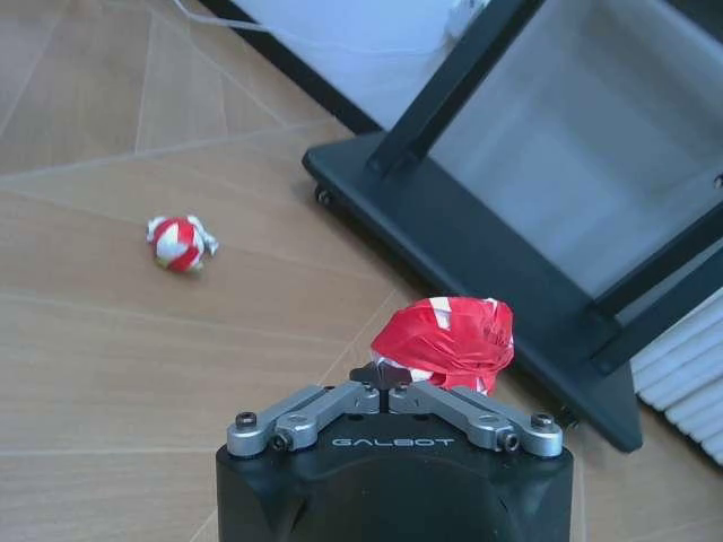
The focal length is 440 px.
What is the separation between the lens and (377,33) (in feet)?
3.283

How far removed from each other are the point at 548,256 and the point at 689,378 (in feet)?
1.199

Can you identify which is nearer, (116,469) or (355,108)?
(116,469)

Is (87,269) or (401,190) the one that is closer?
(87,269)

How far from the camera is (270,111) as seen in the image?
93.1 centimetres

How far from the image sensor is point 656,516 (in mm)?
690

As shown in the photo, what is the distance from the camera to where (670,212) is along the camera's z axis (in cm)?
89.7

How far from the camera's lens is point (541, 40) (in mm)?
881

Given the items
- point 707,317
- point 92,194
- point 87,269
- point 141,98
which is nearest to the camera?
point 87,269

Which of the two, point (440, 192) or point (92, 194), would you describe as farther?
point (440, 192)

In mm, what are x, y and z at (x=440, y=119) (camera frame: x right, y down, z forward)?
(171, -318, 901)

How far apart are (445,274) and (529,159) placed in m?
0.455

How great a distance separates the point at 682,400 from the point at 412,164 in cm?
72.8

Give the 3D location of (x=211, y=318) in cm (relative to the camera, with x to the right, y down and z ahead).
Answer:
(-16.1, 5.0, 48.8)

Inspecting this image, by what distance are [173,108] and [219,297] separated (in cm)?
39.8

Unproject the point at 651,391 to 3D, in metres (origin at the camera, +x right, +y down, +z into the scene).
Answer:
(0.601, 0.240, 0.887)

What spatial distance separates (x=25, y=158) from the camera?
49.1cm

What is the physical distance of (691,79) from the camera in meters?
0.807

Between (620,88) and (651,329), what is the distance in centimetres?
48.6

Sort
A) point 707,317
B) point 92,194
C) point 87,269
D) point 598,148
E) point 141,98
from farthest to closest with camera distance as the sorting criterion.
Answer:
point 598,148
point 707,317
point 141,98
point 92,194
point 87,269

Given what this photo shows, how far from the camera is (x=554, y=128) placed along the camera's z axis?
929 millimetres

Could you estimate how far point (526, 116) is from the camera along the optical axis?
37.08 inches

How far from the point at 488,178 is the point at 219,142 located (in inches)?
23.87
